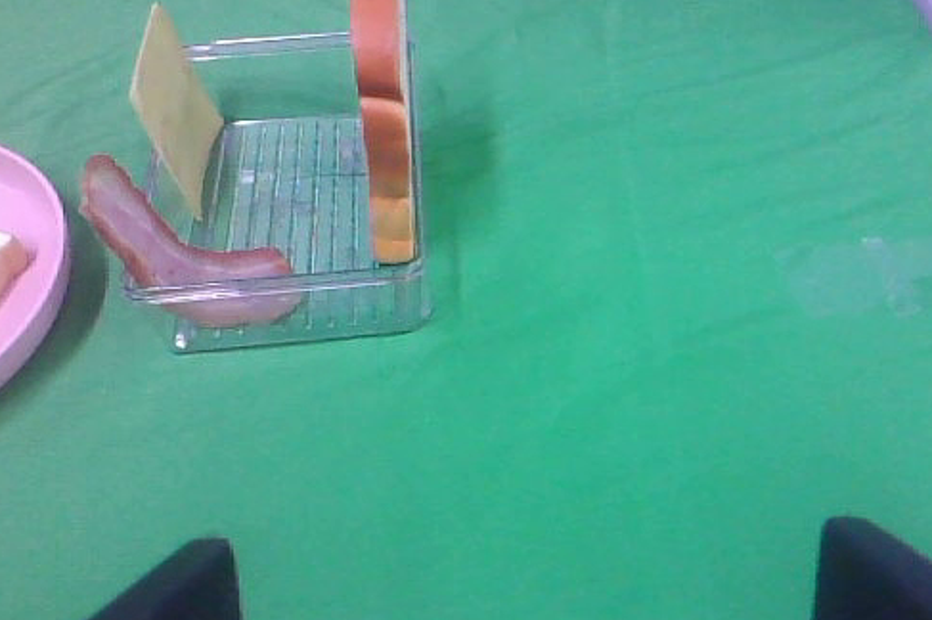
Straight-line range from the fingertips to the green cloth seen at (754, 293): 37.4 centimeters.
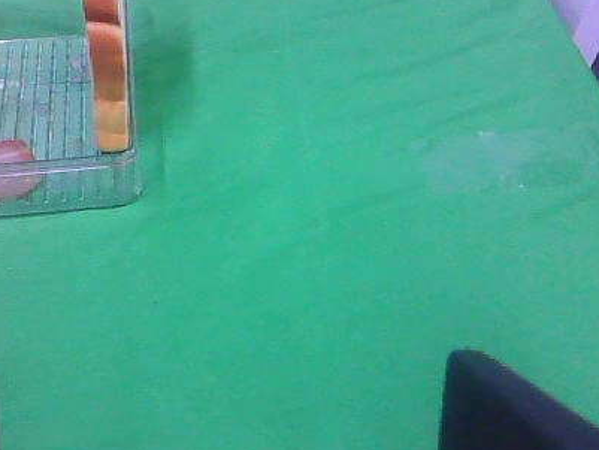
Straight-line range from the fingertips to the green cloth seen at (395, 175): 37.4 centimeters.
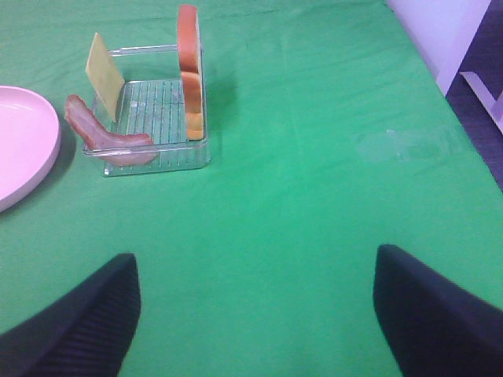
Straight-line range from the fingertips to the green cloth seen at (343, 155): 37.1 centimeters.
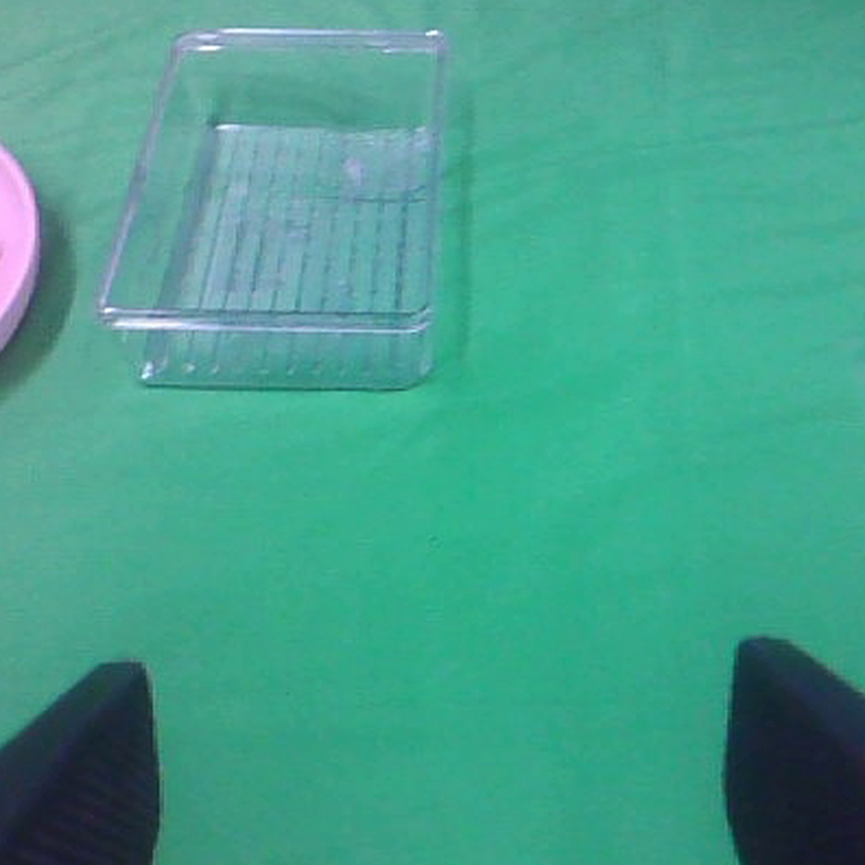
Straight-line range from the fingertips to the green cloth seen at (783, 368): 37.9 centimeters.
